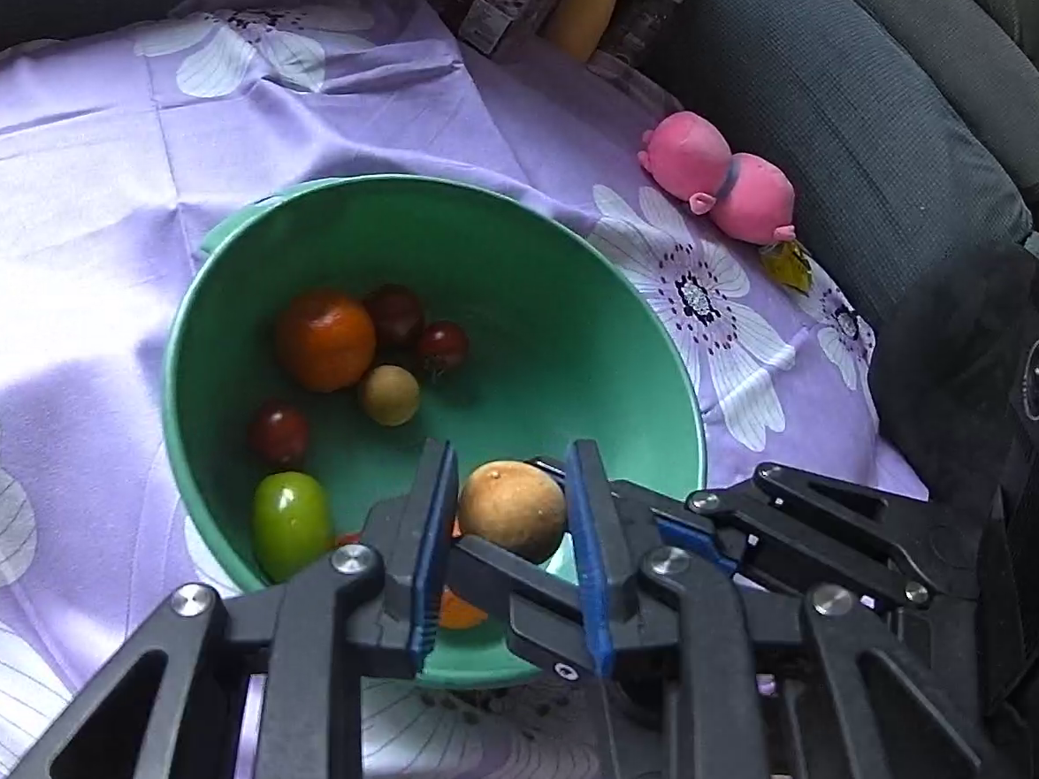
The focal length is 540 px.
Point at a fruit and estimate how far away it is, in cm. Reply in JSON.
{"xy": [326, 339], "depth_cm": 21.4}
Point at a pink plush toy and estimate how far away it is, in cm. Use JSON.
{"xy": [690, 160], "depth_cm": 48.1}
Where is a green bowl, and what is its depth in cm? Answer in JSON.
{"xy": [571, 355], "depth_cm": 26.9}
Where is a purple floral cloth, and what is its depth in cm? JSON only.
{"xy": [317, 80], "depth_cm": 35.8}
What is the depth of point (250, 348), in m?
0.202
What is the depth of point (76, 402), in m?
0.157
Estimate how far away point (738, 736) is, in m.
0.043
